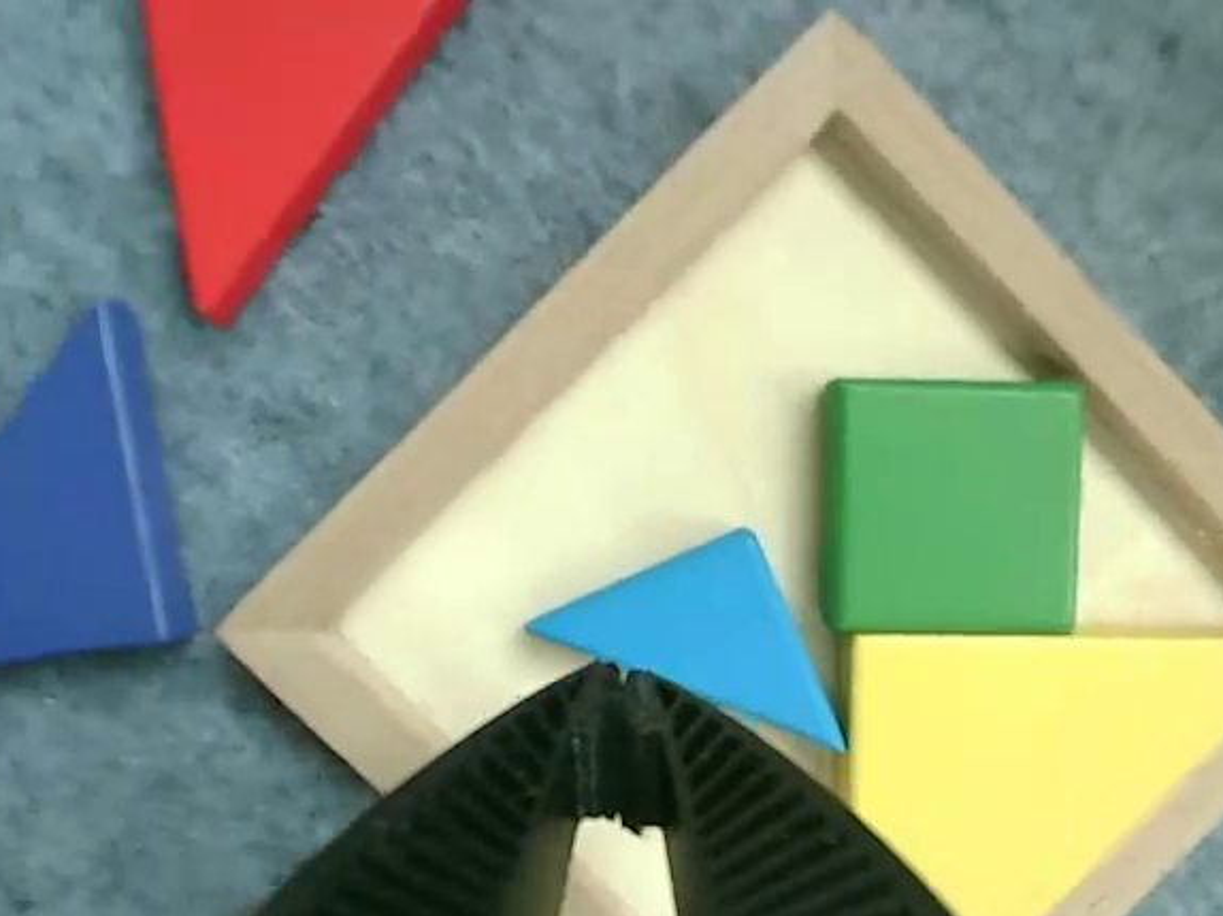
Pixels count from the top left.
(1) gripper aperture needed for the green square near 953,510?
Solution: Maybe 3.6 cm.
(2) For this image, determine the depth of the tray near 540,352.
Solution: It's roughly 13.1 cm from the lens.
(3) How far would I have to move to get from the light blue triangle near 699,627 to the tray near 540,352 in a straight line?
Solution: approx 4.4 cm
